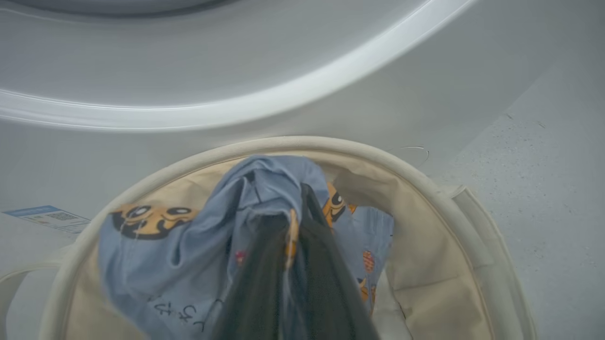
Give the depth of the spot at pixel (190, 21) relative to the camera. 139 mm.
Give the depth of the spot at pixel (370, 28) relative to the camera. 155 mm.
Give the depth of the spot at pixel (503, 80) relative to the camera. 197 mm.
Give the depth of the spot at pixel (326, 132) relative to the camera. 224 mm.
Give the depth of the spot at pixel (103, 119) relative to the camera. 175 mm.
